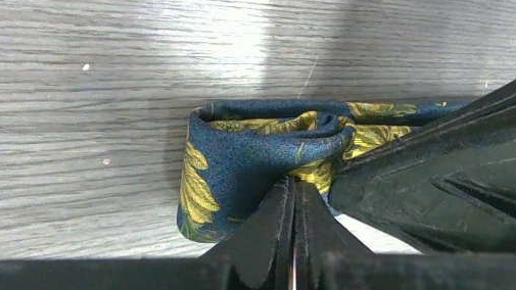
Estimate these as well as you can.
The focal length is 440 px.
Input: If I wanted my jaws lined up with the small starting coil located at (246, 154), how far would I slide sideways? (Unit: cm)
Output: 1.3 cm to the left or so.
